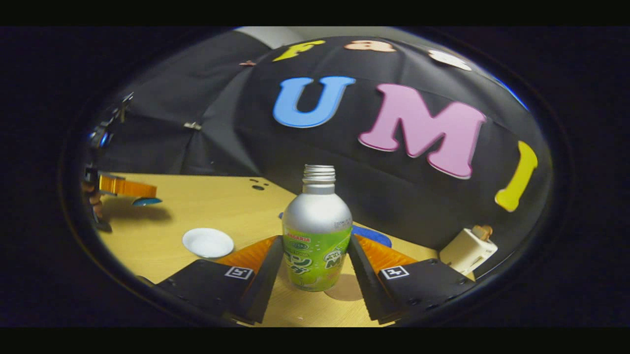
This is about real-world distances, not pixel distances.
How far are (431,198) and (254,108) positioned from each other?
0.747m

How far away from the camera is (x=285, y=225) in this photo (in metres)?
0.125

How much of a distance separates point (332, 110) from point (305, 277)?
0.511 meters

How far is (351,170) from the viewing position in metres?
0.499

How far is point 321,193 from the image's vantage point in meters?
0.123

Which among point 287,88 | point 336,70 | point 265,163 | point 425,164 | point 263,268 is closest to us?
point 263,268

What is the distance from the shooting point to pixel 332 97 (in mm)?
457

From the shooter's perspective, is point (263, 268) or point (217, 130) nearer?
point (263, 268)

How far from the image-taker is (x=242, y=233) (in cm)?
30.3

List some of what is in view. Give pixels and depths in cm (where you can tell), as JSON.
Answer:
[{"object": "coaster", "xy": [347, 287], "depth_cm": 22.1}, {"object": "water bottle", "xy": [318, 236]}, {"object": "white teacup", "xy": [208, 242]}]

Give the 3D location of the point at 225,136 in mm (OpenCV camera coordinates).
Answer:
(-398, -222, 578)

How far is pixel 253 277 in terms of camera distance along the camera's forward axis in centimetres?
6.8

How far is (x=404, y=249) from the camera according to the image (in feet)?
1.428

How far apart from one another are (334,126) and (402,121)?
8.69 inches

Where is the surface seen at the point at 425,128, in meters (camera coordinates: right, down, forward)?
(0.319, -0.173, 0.348)

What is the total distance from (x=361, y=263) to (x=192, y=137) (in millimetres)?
813

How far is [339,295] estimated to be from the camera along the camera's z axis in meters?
0.199

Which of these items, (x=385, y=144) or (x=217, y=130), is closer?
(x=385, y=144)
